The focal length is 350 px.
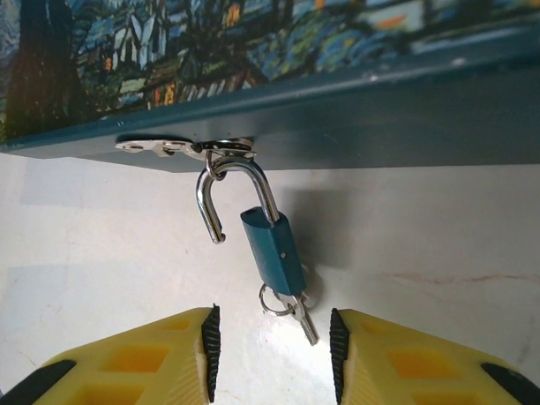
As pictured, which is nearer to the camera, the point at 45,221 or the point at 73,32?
the point at 73,32

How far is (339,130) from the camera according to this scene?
0.224 feet

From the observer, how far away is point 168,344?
0.071 meters

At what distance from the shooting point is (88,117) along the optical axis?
0.258ft

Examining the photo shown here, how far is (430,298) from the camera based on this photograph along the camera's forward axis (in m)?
0.101

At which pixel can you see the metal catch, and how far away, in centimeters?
(180, 148), 7.9 centimeters

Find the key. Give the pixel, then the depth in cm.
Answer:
(303, 323), 12.3 cm

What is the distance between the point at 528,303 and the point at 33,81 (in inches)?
5.87

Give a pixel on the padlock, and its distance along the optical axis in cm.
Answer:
(273,250), 10.8 cm

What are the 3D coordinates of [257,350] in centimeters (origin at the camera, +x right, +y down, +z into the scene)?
(-0.5, 5.9, 13.8)

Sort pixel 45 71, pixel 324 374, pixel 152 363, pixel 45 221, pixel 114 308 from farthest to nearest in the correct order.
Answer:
pixel 45 221 > pixel 114 308 > pixel 324 374 > pixel 45 71 > pixel 152 363

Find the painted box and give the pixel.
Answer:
(255, 42)

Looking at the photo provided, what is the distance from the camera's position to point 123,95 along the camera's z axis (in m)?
0.070

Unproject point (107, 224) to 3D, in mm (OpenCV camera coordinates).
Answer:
(-101, 14, 214)

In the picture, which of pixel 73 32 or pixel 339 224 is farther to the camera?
pixel 339 224

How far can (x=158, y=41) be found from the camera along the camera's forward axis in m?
0.064

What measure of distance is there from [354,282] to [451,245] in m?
0.033

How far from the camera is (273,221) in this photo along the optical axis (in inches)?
4.24

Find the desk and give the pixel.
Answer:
[96,254]

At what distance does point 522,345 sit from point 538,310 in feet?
0.033

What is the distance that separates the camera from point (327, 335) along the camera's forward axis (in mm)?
120

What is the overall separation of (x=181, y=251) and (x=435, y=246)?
0.378 feet
